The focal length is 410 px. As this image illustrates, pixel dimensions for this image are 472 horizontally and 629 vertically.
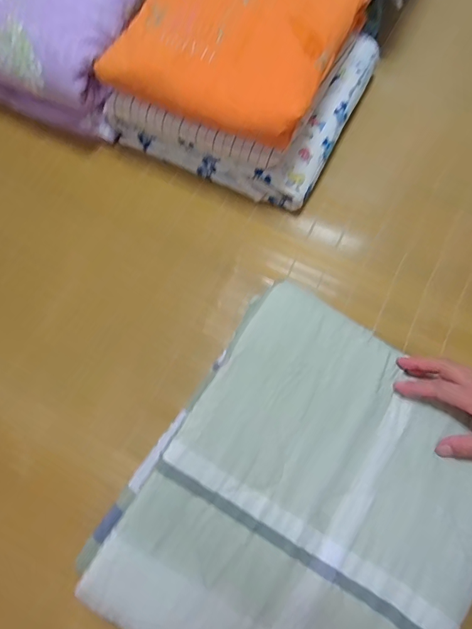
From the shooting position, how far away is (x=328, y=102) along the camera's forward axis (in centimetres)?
64.4

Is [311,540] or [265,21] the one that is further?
[265,21]

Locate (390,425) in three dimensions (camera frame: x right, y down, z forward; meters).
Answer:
(0.170, 0.123, 0.446)

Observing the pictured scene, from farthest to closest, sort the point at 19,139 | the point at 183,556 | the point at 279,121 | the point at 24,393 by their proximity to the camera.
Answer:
the point at 19,139 → the point at 24,393 → the point at 279,121 → the point at 183,556

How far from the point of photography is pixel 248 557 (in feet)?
1.336

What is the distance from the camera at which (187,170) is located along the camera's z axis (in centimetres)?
68.2

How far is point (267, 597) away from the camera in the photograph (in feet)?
1.320

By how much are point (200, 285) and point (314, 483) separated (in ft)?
1.064

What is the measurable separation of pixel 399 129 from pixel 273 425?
572mm

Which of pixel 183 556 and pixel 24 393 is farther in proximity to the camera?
pixel 24 393

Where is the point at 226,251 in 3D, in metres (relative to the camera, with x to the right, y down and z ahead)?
(-0.015, -0.098, 0.630)

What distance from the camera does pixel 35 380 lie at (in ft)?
1.941

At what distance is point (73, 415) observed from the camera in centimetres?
56.5

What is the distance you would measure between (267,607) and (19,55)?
2.627ft

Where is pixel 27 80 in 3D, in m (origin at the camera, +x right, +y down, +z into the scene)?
(-0.328, -0.369, 0.639)

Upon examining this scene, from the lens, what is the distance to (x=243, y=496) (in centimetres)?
41.6

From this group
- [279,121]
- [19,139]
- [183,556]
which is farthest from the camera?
[19,139]

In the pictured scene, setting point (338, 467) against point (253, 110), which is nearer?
point (338, 467)

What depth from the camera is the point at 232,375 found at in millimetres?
442

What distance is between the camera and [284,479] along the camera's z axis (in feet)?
1.393

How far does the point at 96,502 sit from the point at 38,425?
0.441ft

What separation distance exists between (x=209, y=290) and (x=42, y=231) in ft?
0.975

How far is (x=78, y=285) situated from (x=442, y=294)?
21.66 inches
